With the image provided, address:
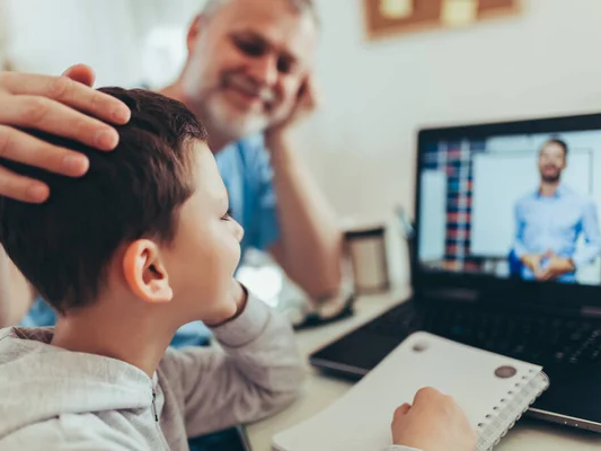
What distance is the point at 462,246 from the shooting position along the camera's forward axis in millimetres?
896

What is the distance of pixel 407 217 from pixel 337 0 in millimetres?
473

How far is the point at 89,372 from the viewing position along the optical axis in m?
0.46

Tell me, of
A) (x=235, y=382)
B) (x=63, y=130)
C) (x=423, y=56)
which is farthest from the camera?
(x=423, y=56)

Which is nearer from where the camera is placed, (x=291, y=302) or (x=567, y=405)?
(x=567, y=405)

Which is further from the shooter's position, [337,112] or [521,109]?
[337,112]

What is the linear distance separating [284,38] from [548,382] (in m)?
0.71

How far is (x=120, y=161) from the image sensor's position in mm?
452

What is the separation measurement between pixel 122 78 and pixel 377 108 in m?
0.59

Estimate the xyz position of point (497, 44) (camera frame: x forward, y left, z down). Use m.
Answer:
(1.05, -0.35, -0.32)

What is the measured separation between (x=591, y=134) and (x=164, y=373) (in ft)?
1.96

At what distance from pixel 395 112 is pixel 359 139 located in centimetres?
11

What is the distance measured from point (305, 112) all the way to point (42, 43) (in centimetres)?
57

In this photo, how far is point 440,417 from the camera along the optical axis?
0.52 metres

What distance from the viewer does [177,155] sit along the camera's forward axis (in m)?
0.49

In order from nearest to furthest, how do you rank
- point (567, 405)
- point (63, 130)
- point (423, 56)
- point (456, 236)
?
point (63, 130) → point (567, 405) → point (456, 236) → point (423, 56)

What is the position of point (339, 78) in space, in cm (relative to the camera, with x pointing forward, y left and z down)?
(129, -9, -32)

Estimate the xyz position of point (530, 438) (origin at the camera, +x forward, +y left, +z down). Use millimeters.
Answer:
(550, -212, 196)

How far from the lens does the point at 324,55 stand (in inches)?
50.8

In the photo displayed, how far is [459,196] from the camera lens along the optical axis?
0.90m

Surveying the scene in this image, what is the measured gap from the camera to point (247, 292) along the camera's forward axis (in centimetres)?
69

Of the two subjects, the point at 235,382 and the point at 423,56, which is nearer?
the point at 235,382

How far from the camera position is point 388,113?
1222 mm
